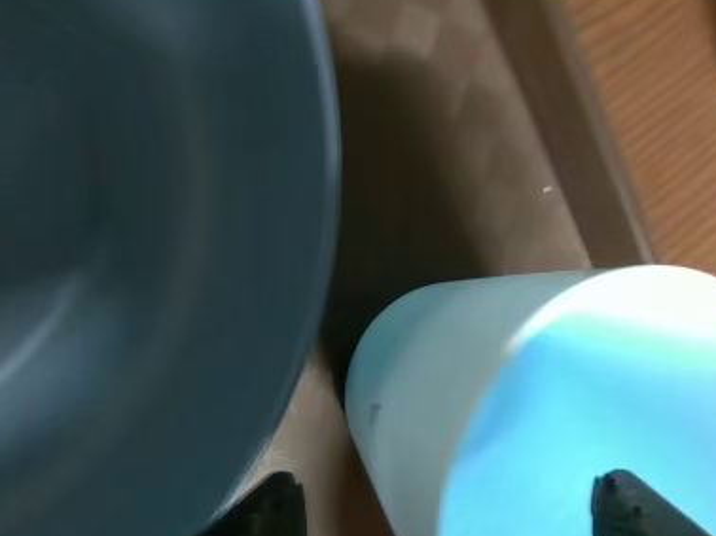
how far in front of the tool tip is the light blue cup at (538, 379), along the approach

Estimated 6.6 cm.

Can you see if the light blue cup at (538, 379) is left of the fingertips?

no

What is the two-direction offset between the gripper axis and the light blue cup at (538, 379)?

Go 2.6 cm right and 2.3 cm down.

